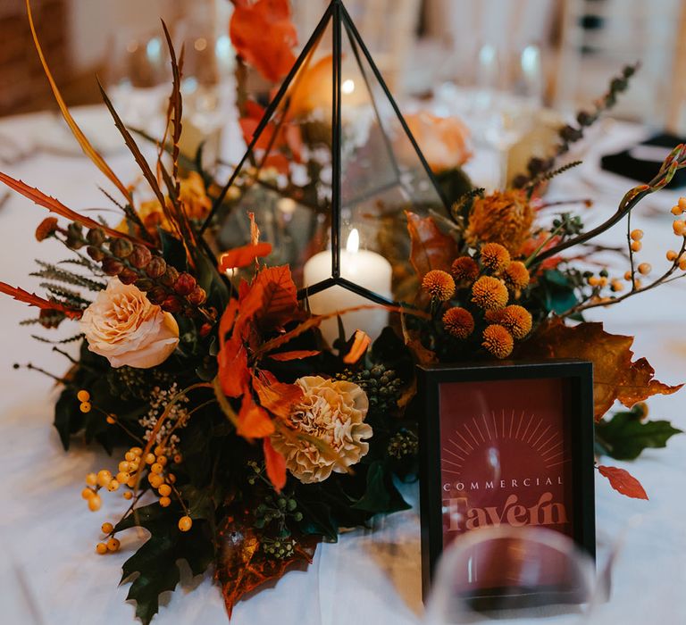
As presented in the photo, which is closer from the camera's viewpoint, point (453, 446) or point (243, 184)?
point (453, 446)

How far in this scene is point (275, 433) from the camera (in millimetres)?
530

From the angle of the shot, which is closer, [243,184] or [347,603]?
[347,603]

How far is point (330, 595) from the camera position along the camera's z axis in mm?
522

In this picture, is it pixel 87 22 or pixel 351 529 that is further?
pixel 87 22

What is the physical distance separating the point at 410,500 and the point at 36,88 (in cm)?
324

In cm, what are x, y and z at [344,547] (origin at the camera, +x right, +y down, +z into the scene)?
(0, 20, 57)

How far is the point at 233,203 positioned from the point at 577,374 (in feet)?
1.74

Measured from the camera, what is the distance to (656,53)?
3.15 metres

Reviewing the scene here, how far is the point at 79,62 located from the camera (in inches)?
138

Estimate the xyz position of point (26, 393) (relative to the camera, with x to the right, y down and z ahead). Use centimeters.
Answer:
(-37, 9, 80)

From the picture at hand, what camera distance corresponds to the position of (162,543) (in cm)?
54

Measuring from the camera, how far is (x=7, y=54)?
9.66 ft

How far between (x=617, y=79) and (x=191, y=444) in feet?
2.14

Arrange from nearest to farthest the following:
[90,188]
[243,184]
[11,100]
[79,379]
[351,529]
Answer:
[351,529], [79,379], [243,184], [90,188], [11,100]

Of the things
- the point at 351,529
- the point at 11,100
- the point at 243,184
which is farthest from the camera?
the point at 11,100

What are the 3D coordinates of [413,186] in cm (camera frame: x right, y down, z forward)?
(8, -14, 78)

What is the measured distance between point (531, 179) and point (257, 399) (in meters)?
0.49

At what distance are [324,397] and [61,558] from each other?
0.83ft

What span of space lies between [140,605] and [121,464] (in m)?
0.11

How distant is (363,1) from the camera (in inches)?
107

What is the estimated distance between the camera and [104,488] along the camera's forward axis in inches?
25.7

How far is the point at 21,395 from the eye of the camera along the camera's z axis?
0.79 m
